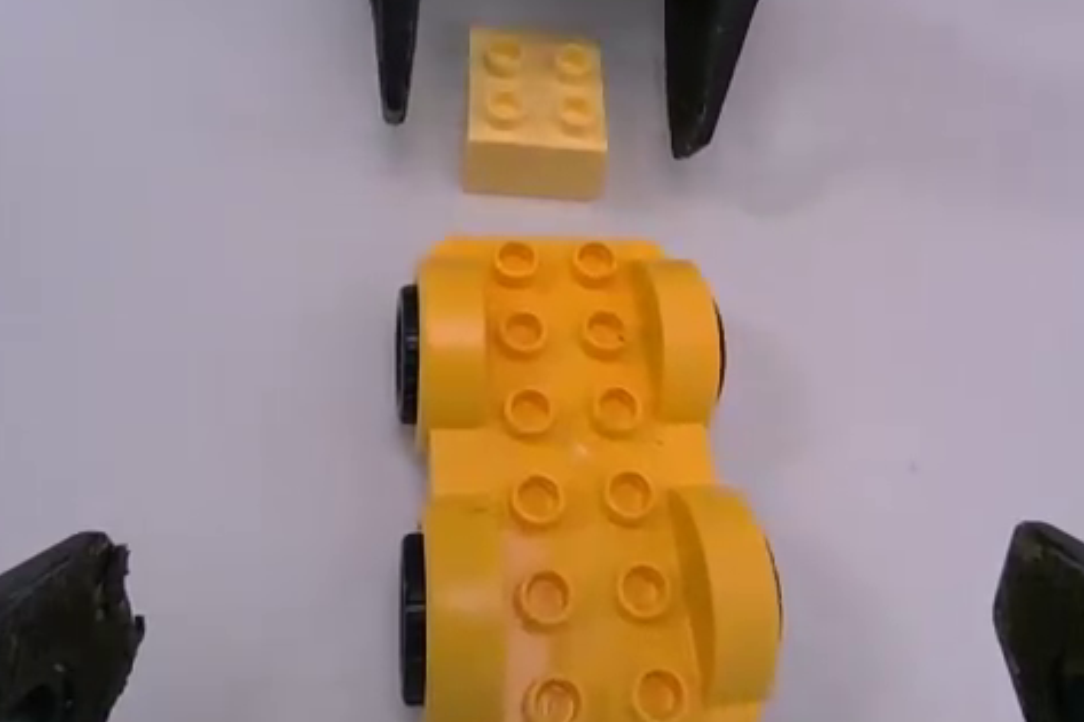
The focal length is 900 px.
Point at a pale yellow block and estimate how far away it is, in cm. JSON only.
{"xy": [537, 97], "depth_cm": 21.0}
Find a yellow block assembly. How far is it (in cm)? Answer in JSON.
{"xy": [592, 617], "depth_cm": 14.4}
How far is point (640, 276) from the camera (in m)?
0.18
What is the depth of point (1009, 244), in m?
0.24
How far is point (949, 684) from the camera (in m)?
0.17
